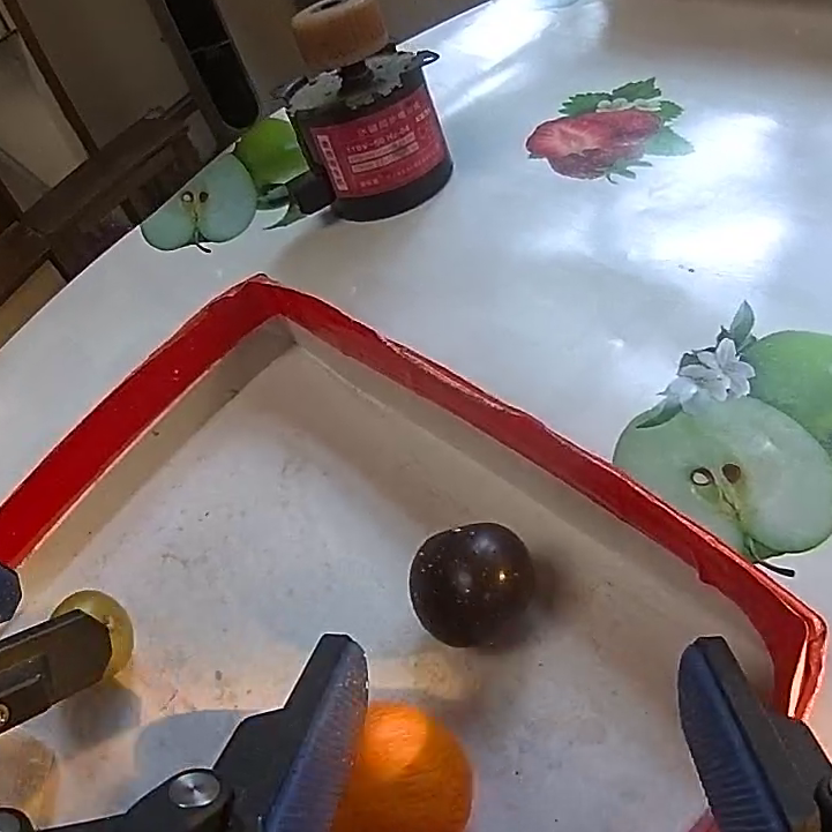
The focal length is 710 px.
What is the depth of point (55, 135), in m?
1.472
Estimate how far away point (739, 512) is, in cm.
16.8
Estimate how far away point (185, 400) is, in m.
0.218
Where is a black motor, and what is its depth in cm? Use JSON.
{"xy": [374, 145], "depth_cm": 25.2}
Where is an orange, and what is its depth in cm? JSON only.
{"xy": [404, 791], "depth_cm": 11.6}
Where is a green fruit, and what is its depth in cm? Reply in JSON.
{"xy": [121, 639], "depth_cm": 16.8}
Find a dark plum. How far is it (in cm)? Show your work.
Location: (474, 585)
Endpoints: (409, 598), (534, 573)
Span in pixels = sqrt((534 - 409)^2 + (598 - 573)^2) = 127 px
True span ≈ 2.8 cm
Depth = focal length * true span / span in pixels = 710 * 2.8 / 127 = 15.7 cm
